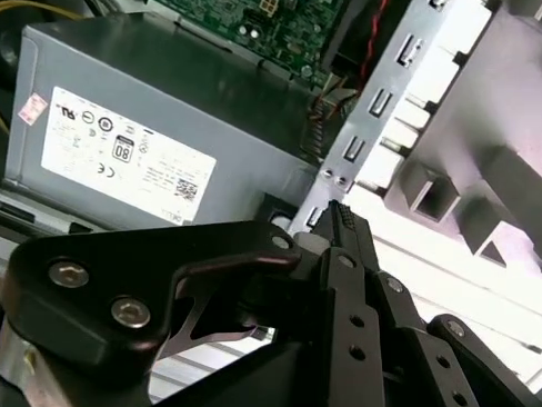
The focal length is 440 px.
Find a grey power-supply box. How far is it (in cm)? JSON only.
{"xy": [147, 127], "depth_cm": 20.4}
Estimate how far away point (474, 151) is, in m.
0.35
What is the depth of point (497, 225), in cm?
34.7
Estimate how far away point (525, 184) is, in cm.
30.6
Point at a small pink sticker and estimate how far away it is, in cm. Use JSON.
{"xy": [36, 105], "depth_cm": 20.0}
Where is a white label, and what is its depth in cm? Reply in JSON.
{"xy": [97, 147], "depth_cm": 20.9}
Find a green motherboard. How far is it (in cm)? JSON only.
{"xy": [287, 28], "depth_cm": 30.6}
